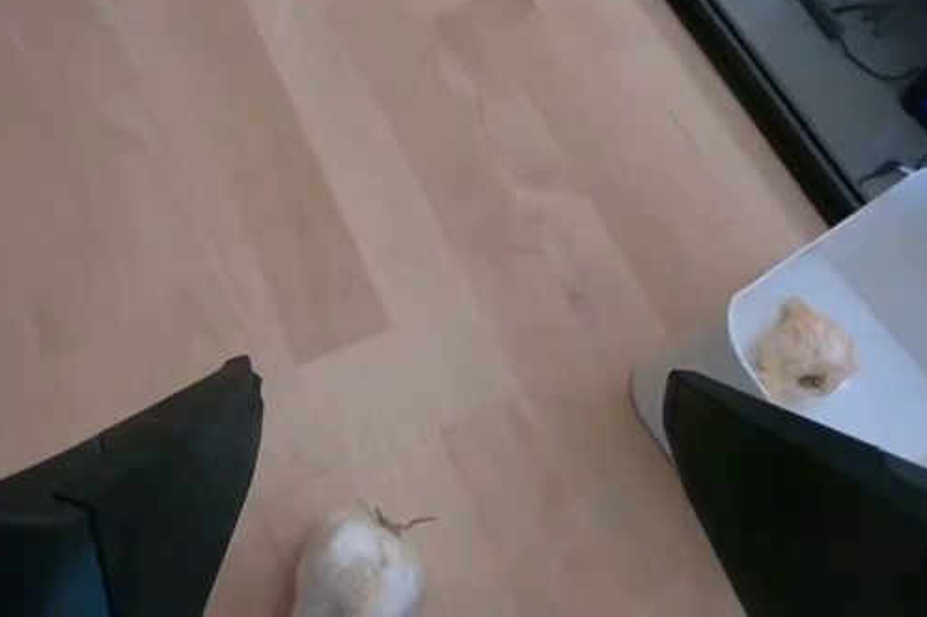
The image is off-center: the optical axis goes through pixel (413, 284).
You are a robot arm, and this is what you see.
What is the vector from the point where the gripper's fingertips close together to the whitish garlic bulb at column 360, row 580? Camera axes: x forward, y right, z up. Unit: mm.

(94, -29, -81)

